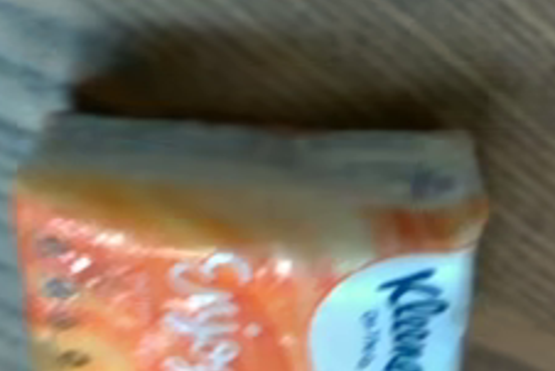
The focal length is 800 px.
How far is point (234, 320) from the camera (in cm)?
12.5
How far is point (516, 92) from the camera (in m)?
0.138
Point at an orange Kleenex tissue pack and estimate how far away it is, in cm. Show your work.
Position in the image: (251, 281)
Edges: (22, 261), (473, 284)
Apparent span = sqrt((473 - 22)^2 + (284 - 261)^2) = 452 px
True span ≈ 6.9 cm
Distance from the camera = focal length * true span / apparent span = 800 * 6.9 / 452 = 12.2 cm
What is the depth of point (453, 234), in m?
0.115
